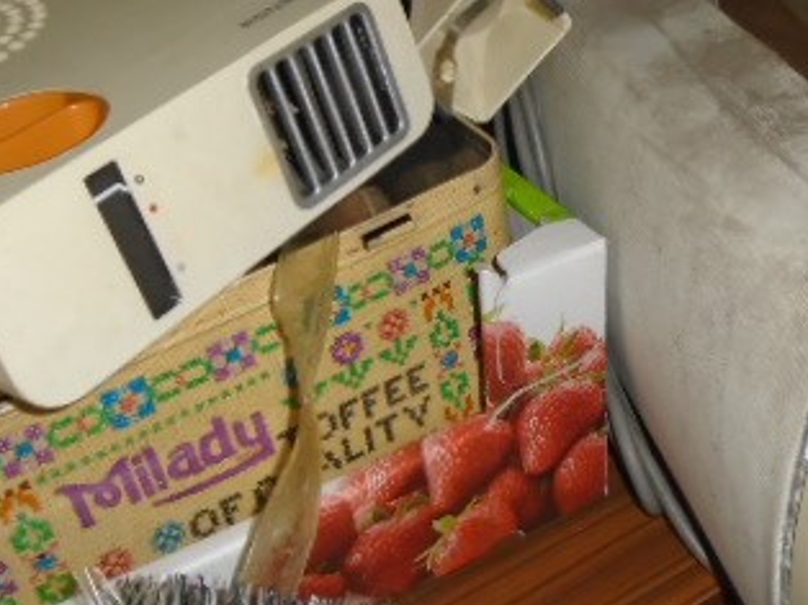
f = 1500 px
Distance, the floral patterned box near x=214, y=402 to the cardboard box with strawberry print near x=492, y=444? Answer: 4.6 in
